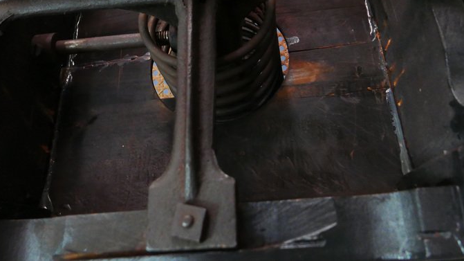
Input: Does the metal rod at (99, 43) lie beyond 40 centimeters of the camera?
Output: Yes.
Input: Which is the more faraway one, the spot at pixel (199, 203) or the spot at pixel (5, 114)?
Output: The spot at pixel (5, 114).
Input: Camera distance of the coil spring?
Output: Roughly 44.8 centimeters.
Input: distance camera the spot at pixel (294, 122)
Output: Roughly 48.1 centimeters.
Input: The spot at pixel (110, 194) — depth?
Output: Roughly 47.1 centimeters.
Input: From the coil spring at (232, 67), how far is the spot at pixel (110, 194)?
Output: Roughly 13.0 centimeters.
